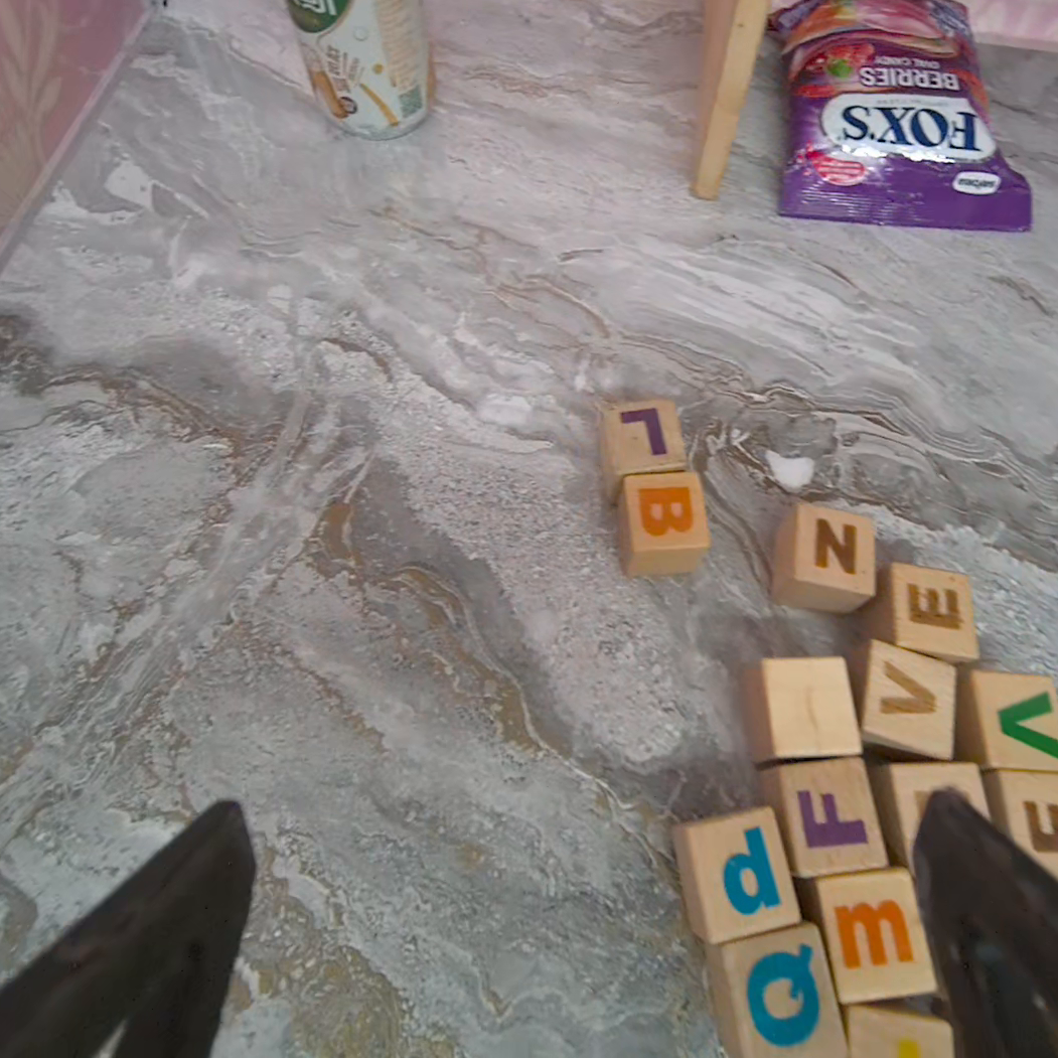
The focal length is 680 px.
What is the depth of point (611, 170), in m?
0.375
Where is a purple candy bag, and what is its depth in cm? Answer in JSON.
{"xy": [893, 141], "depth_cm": 35.6}
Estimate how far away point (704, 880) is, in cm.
20.3
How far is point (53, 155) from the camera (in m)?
0.420
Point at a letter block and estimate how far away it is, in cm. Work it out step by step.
Pixel: (739, 892)
Edges: (682, 888), (784, 862)
Span in the image = sqrt((784 - 682)^2 + (888 - 862)^2) = 105 px
Real span: about 3.2 cm
Distance from the camera = focal length * real span / span in the image = 680 * 3.2 / 105 = 20.7 cm
